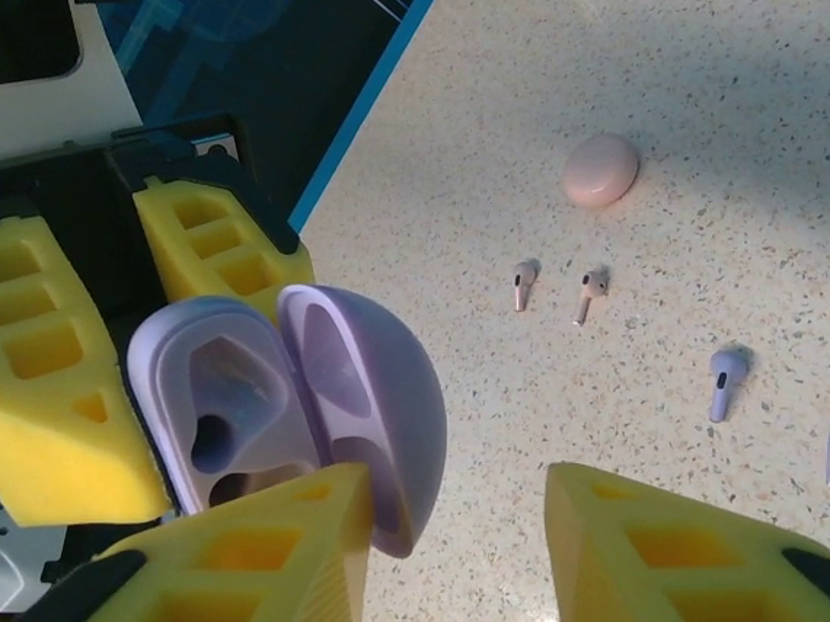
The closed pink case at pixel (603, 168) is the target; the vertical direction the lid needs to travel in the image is up.
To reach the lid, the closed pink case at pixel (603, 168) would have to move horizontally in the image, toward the left.
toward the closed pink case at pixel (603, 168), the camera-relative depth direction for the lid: farther
